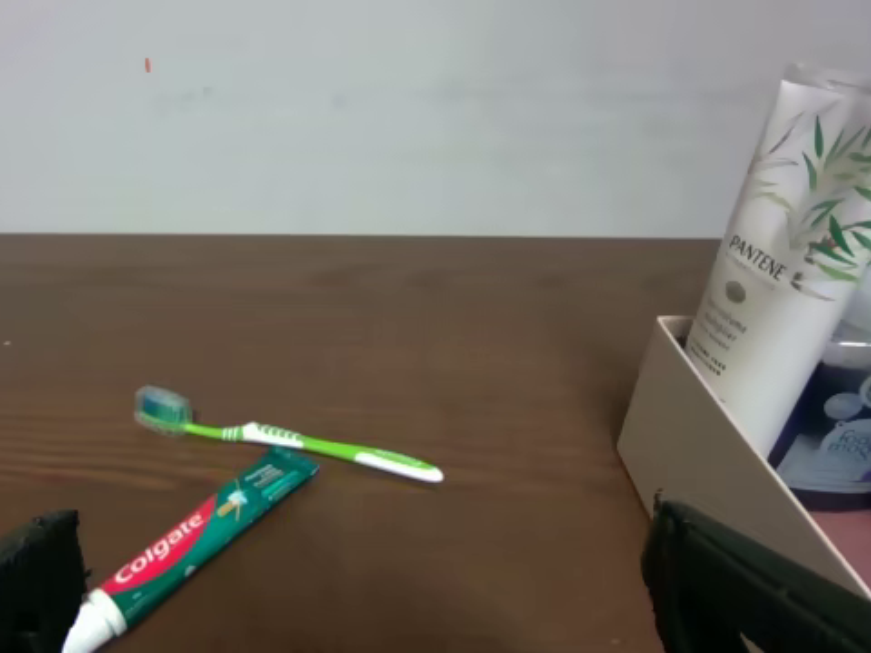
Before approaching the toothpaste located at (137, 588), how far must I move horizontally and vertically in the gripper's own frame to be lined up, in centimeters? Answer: To line the gripper up with the toothpaste located at (137, 588) in its own frame, it should move 9.3 cm left and 14.1 cm down.
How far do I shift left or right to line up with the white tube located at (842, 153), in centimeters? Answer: For the white tube located at (842, 153): 17.5 cm right.
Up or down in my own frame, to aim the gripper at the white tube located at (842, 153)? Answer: In the tool frame, pointing straight at the white tube located at (842, 153) requires the gripper to move up.
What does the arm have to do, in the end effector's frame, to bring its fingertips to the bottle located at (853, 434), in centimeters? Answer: The hand-frame displacement from the fingertips to the bottle located at (853, 434) is 23.9 cm right, 9.6 cm down and 15.7 cm forward.
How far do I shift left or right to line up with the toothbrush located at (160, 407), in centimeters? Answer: For the toothbrush located at (160, 407): 11.7 cm left.
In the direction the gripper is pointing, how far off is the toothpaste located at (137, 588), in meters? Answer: 0.107 m ahead.
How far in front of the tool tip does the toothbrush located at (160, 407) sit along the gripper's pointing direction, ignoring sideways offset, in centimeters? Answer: Looks like 22.8 cm.
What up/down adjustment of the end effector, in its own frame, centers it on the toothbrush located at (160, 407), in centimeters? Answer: The TCP, moving up or down in the gripper's own frame to center on the toothbrush located at (160, 407), needs to go 12.8 cm down.
